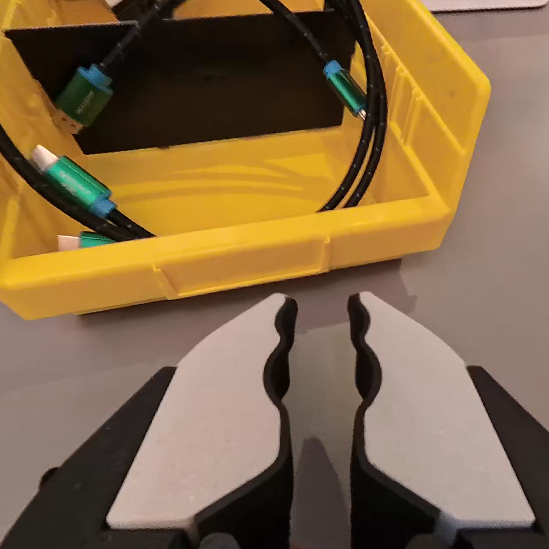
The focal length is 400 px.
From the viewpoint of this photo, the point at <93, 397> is 0.195 metres away.
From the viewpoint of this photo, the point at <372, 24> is 0.250 metres away.
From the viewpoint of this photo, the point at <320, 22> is 0.263 metres away.
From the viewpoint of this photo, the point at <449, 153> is 0.182 metres away.
